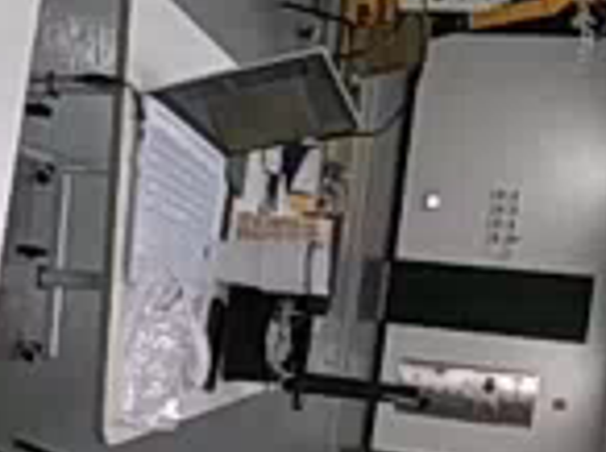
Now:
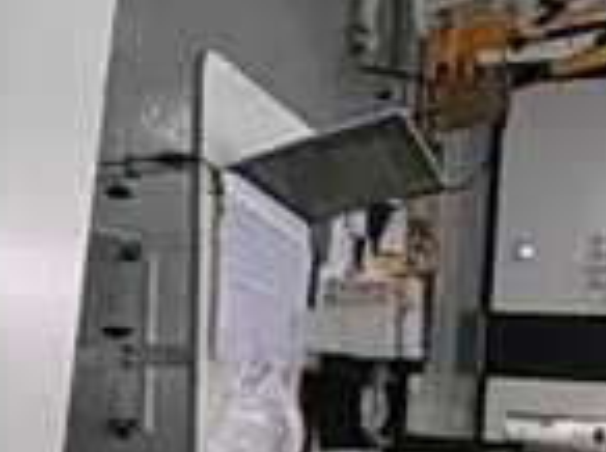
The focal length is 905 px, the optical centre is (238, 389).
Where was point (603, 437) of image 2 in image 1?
[493, 387]
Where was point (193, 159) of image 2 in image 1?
[116, 82]
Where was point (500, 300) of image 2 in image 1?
[404, 248]
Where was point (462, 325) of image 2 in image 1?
[366, 271]
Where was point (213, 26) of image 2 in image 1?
out of view
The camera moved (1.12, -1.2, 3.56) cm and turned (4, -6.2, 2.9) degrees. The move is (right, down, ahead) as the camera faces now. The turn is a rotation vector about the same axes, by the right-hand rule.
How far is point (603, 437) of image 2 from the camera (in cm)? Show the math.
In image 1: (493, 387)
Lens distortion: small
With the camera's turn undone = (493, 387) rotated by (-4, 6.2, -2.9) degrees = (604, 435)
Disparity in y = 435 - 437 = -2 px, too small to triangulate
Estimated depth ~ 966.0 cm
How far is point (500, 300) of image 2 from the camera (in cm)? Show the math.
In image 1: (404, 248)
Lens distortion: small
With the camera's turn undone = (404, 248) rotated by (-4, 6.2, -2.9) degrees = (500, 299)
Disparity in y = 299 - 300 = -1 px, too small to triangulate
Estimated depth ~ 1011.3 cm
